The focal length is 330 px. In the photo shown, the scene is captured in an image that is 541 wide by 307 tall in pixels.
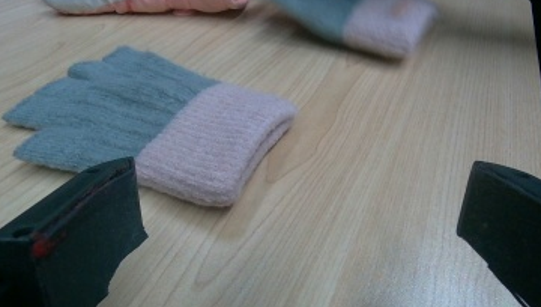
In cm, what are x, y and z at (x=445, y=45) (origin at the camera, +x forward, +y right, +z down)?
(27.4, 14.7, -9.0)

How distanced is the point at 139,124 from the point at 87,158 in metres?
0.032

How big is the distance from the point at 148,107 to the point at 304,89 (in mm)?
102

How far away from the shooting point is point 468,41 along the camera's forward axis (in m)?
0.281

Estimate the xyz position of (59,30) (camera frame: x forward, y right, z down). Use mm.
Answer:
(289, -188, -109)

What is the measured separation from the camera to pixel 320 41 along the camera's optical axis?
27.6 centimetres

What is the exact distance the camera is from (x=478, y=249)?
8.5 cm

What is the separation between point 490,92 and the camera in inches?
8.82

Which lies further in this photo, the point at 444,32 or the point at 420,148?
the point at 444,32

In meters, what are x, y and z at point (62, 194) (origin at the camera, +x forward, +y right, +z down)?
(0.067, -0.044, 0.009)

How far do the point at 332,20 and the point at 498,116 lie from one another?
134 mm

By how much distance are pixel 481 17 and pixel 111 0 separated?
13.79 inches

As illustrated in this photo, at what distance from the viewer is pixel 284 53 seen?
0.857 ft

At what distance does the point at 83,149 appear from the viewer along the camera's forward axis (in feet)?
0.537

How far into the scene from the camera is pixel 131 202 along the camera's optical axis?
0.084 meters

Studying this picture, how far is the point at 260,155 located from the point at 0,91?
190 mm

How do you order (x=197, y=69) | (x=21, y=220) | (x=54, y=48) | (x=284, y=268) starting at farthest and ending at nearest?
(x=54, y=48) → (x=197, y=69) → (x=284, y=268) → (x=21, y=220)

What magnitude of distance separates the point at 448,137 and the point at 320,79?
0.092 metres

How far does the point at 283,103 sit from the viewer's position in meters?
0.187

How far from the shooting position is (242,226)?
0.472 ft

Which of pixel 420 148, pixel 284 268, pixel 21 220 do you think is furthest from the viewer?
pixel 420 148

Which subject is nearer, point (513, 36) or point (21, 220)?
point (21, 220)

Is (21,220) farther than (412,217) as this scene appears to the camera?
No
